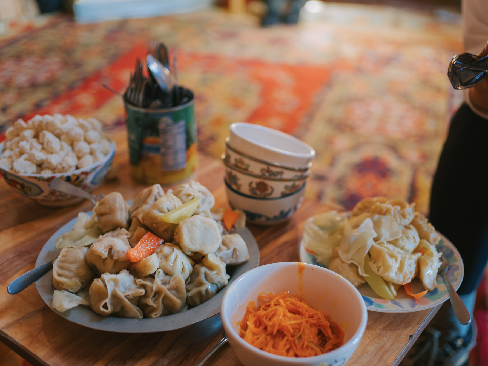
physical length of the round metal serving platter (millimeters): 249
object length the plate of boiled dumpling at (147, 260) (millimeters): 271
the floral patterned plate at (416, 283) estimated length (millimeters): 209
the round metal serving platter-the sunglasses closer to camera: round metal serving platter
